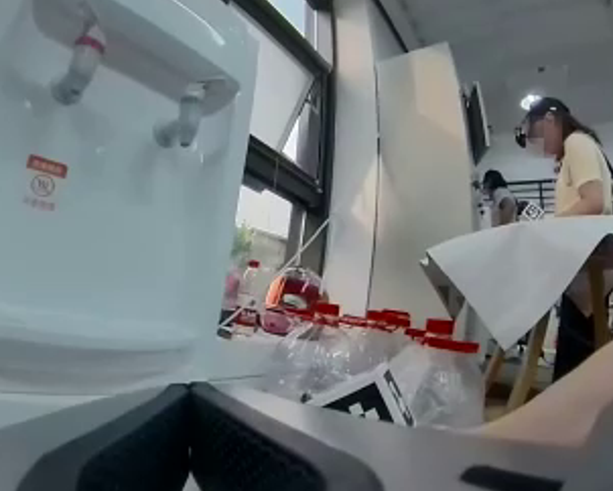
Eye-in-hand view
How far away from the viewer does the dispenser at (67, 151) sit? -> 0.193 metres
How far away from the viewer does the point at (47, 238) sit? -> 0.180 metres
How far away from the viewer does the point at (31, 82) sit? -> 0.158 metres
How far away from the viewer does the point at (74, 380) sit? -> 0.169 metres
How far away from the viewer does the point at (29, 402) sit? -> 0.144 metres
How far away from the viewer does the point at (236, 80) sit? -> 0.321 metres
